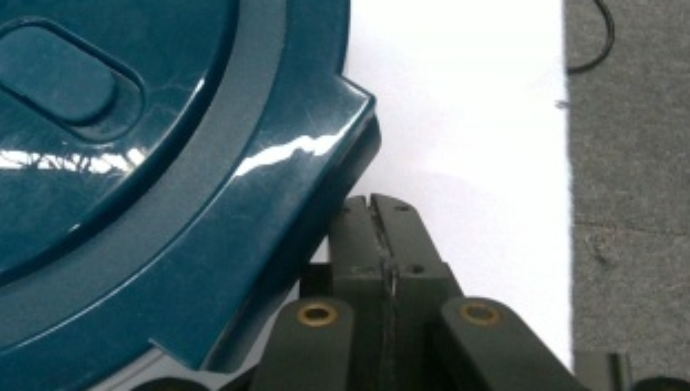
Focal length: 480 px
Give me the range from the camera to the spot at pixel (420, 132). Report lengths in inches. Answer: Looks like 6.6in.
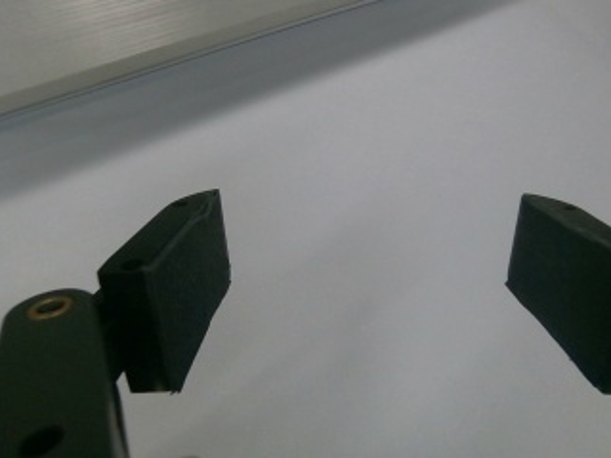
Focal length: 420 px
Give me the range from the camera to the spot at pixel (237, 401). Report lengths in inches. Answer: Looks like 6.2in.
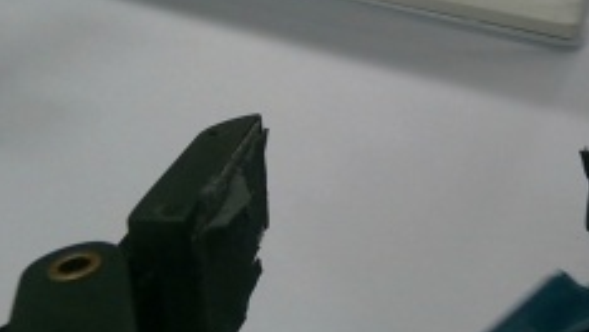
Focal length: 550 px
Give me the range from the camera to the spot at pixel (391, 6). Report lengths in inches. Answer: Looks like 12.5in.
